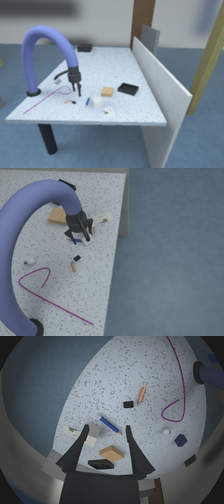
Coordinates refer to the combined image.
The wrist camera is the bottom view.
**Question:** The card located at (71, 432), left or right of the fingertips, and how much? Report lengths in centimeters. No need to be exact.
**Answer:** left: 16 cm

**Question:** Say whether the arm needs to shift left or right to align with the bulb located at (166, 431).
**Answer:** right

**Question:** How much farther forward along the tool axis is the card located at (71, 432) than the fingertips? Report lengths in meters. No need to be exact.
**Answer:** 0.10 m

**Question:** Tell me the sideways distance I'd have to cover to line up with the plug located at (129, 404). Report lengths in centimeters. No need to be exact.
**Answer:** right: 5 cm

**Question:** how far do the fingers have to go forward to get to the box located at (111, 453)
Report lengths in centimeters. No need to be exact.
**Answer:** 7 cm

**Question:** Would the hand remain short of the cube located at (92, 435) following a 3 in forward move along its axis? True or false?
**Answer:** false

